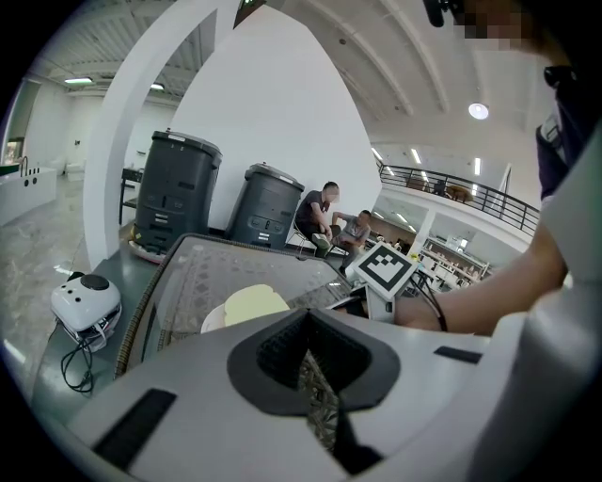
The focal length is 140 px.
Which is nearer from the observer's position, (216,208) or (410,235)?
(216,208)

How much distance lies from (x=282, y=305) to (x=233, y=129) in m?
2.077

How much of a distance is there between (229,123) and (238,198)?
1.049 m

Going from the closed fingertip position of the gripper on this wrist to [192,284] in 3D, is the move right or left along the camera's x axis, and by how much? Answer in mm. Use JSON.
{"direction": "left", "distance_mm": 247}

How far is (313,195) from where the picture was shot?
1.779 m

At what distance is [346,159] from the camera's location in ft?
7.614

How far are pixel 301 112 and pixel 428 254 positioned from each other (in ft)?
15.528

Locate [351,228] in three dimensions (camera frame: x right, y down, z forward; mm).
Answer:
(851, -222, 2421)

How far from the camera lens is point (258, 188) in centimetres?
118.3

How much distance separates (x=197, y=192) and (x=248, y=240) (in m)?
0.614

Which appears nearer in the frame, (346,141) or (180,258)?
(180,258)

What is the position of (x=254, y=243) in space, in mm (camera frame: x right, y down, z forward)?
(-472, 24, 1341)

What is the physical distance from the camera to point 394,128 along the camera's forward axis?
4.595 m

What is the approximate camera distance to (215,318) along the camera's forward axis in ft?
0.645

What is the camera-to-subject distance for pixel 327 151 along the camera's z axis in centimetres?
208.7

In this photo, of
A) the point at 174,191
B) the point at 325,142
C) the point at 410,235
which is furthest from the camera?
the point at 410,235

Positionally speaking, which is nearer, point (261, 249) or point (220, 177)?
point (261, 249)

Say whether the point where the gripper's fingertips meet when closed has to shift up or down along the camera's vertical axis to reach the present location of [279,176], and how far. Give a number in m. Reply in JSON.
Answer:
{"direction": "up", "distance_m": 0.617}

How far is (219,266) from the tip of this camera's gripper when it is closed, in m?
0.334

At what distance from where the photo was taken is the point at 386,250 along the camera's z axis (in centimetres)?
18.7

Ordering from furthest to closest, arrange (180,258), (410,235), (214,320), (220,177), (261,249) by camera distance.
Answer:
(410,235)
(220,177)
(261,249)
(180,258)
(214,320)

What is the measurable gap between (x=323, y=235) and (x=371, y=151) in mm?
2330

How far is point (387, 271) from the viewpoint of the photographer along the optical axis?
0.166m

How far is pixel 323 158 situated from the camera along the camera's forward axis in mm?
2106

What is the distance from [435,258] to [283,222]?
14.610 ft

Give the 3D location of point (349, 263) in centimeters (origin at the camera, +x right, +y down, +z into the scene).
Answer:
(84.8, 40.7, 250.9)

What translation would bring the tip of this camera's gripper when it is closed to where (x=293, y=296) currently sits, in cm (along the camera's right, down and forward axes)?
(-3.3, 9.8, 26.5)
